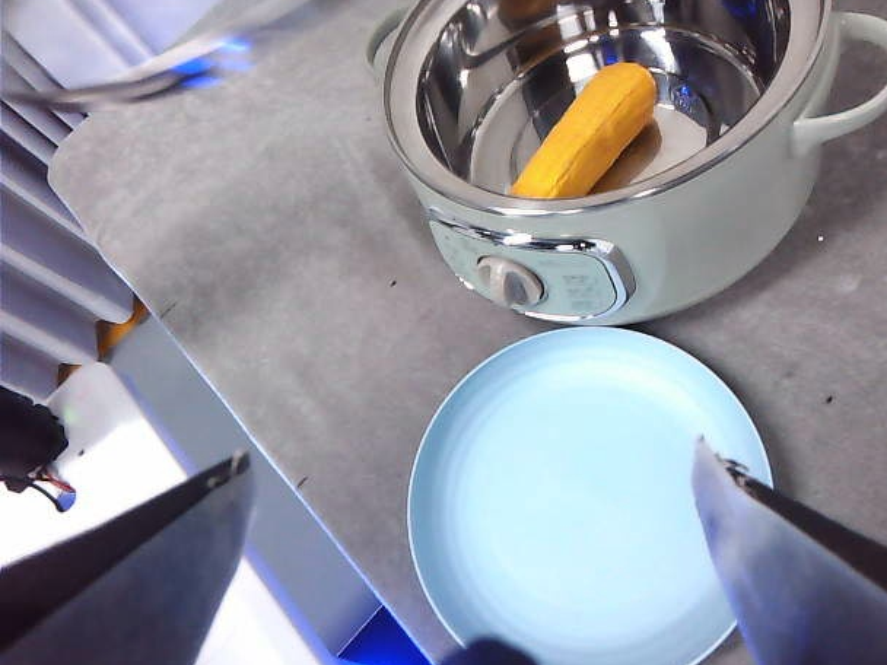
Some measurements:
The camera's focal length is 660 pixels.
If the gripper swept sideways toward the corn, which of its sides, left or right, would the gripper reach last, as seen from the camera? right
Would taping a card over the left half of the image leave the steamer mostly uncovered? yes
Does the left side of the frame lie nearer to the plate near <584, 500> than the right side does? no
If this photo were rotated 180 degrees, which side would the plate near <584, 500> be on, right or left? left
